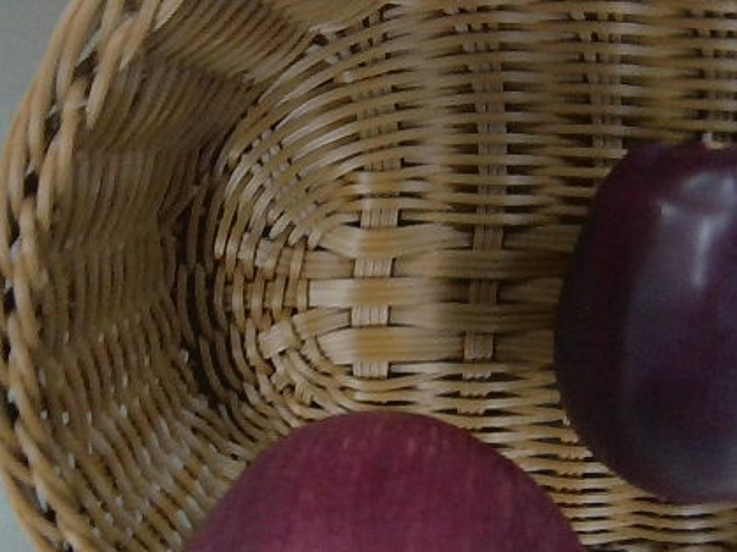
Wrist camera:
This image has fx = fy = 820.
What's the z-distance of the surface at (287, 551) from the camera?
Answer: Seen from the camera, the surface at (287, 551) lies at a depth of 13.0 cm.
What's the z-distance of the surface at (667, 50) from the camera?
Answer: Seen from the camera, the surface at (667, 50) lies at a depth of 23.1 cm.
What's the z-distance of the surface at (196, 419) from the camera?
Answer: Seen from the camera, the surface at (196, 419) lies at a depth of 24.0 cm.
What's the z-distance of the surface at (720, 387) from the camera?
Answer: Seen from the camera, the surface at (720, 387) lies at a depth of 17.9 cm.
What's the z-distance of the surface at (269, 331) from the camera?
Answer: Seen from the camera, the surface at (269, 331) lies at a depth of 23.9 cm.
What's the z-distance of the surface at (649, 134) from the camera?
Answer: Seen from the camera, the surface at (649, 134) lies at a depth of 23.5 cm.
